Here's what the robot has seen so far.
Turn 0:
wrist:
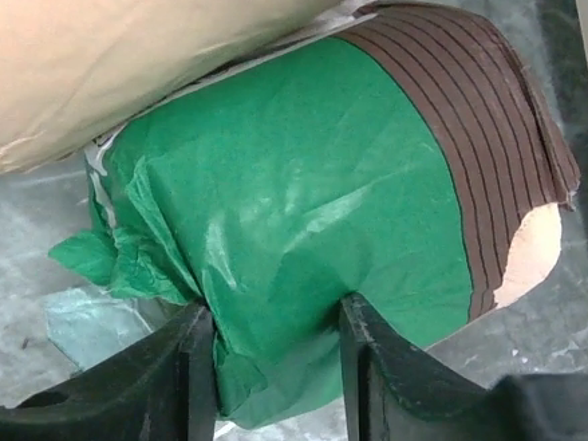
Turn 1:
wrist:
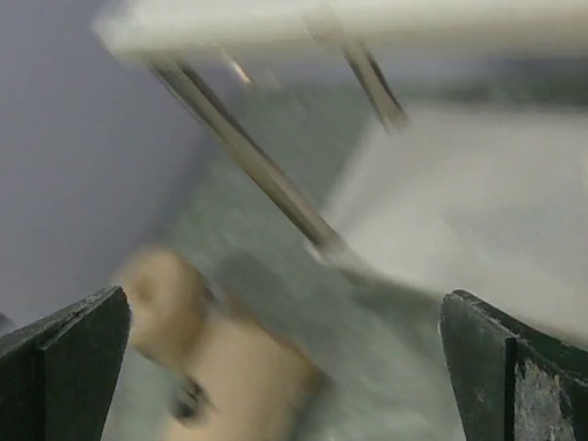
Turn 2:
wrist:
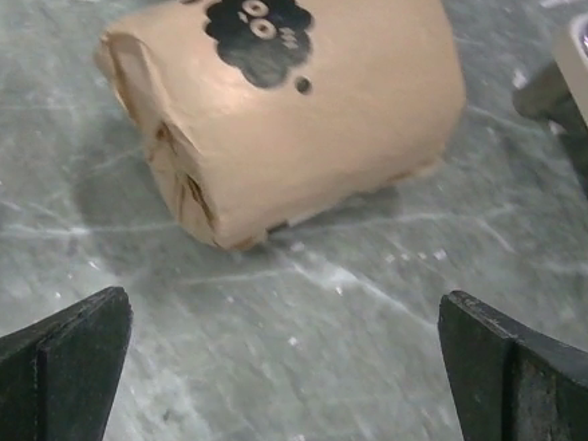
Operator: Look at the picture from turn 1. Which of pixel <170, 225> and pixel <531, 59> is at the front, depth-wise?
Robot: Pixel <531, 59>
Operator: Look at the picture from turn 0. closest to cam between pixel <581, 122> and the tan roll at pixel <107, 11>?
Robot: The tan roll at pixel <107, 11>
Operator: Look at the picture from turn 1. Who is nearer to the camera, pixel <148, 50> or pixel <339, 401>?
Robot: Pixel <148, 50>
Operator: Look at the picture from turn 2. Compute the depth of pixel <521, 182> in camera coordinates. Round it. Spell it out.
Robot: Thirty-two centimetres
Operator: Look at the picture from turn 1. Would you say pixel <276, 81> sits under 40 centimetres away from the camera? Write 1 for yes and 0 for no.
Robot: 0
